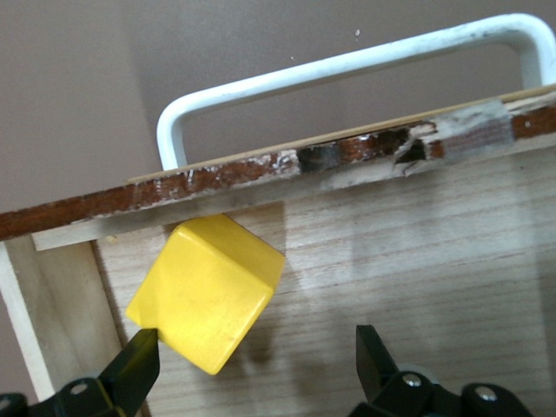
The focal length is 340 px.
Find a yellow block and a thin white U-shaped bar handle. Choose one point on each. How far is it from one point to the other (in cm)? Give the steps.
Yellow block: pixel (211, 281), depth ≈ 13.8 cm
Thin white U-shaped bar handle: pixel (524, 32), depth ≈ 12.6 cm
Difference in the image plane ≈ 15.4 cm
Depth difference = 13.8 - 12.6 = 1.2 cm
Distance = sqrt(difference in the image plane^2 + depth difference^2) = sqrt(15.4^2 + 1.2^2) = 15.4 cm
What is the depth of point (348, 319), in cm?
18.5
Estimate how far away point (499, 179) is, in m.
0.165
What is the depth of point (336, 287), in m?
0.183
